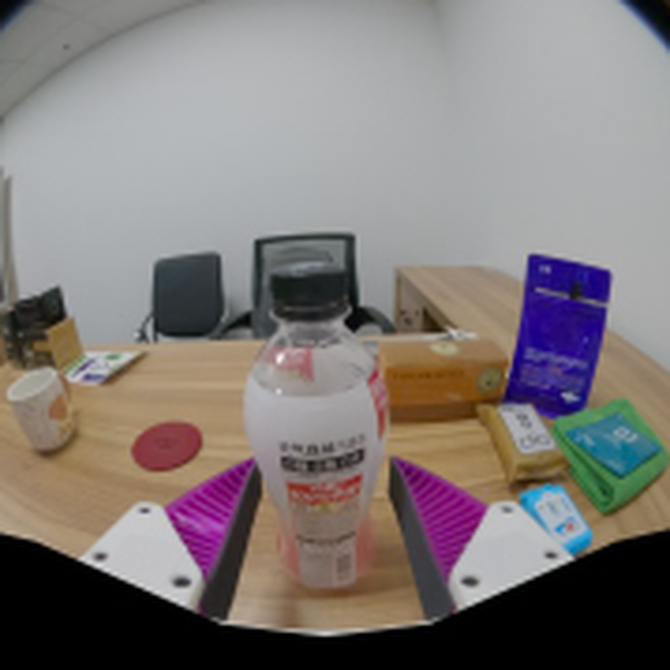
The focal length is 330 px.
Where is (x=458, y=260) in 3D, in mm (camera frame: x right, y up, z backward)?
(671, 407, -1659)

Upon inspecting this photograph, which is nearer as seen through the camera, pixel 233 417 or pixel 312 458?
pixel 312 458

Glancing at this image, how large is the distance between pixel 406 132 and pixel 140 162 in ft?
4.82

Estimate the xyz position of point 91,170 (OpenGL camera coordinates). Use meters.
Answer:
(-1.493, 1.032, -1.385)

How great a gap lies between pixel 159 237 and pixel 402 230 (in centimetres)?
132.3

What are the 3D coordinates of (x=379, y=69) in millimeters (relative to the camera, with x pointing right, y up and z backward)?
(252, 1422, -1295)

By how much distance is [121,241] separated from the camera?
156.5 cm

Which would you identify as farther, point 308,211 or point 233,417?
point 308,211

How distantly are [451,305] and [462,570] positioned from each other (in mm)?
816

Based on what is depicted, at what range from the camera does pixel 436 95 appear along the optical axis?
1345mm

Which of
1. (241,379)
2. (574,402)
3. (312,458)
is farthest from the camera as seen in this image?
(241,379)

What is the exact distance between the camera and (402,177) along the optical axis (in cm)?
151.5

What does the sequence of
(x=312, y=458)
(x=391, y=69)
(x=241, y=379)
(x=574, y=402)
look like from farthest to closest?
(x=391, y=69) → (x=241, y=379) → (x=574, y=402) → (x=312, y=458)

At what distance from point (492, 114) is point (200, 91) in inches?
58.66

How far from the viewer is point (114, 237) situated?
1553mm

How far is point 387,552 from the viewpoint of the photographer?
209 mm

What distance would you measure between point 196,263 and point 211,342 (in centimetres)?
94.2

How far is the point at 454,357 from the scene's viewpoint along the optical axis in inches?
13.80

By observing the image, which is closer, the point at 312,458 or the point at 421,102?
the point at 312,458

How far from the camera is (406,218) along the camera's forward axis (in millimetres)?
1589

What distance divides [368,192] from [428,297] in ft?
2.95

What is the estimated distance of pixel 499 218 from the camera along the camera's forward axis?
124.0 cm

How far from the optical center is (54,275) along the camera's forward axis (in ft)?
5.24
